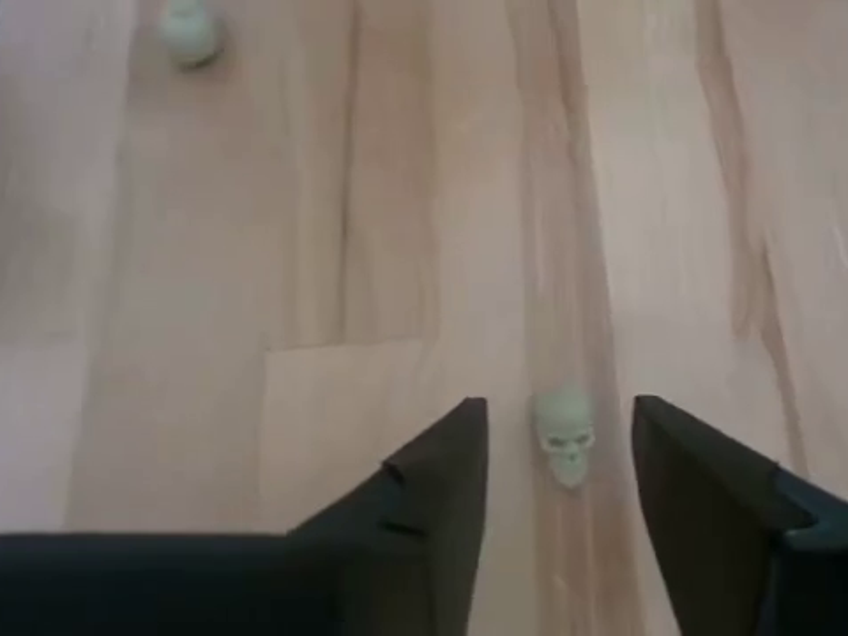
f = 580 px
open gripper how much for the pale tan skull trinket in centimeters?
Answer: 1.5 centimeters.
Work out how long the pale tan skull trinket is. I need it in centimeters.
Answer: 2.5 centimeters.
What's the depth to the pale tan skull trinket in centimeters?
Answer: 15.0 centimeters.
